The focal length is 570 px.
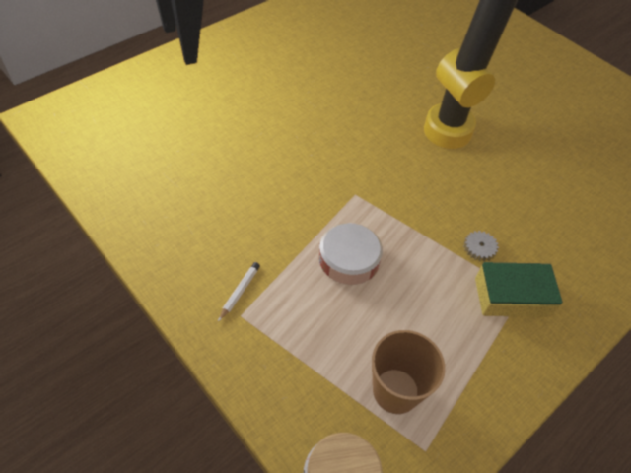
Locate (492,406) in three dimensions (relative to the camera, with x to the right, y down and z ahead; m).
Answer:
(0.212, 0.204, 0.683)

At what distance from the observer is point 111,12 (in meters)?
2.111

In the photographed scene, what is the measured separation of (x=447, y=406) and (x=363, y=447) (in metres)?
0.170

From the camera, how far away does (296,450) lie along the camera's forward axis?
0.642m

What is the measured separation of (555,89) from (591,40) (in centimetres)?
162.1

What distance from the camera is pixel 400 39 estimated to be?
1.101 meters

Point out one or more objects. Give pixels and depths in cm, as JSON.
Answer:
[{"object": "cup", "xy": [405, 371], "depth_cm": 69.5}, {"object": "can", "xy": [350, 253], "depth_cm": 75.9}, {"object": "gear", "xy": [480, 246], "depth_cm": 80.7}, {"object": "sponge", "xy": [518, 290], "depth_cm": 73.3}]

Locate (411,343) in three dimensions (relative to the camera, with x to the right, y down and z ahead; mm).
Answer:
(111, 123, 655)

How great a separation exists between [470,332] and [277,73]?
1.882ft

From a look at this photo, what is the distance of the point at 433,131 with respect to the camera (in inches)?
36.18

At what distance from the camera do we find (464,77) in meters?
0.828

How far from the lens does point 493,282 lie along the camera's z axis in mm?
738

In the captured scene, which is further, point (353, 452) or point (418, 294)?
point (418, 294)

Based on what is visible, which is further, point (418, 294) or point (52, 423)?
point (52, 423)

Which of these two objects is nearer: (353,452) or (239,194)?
(353,452)

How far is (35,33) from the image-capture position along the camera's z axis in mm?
1970

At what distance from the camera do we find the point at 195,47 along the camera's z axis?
1.855 feet

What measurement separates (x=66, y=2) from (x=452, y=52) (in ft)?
5.380
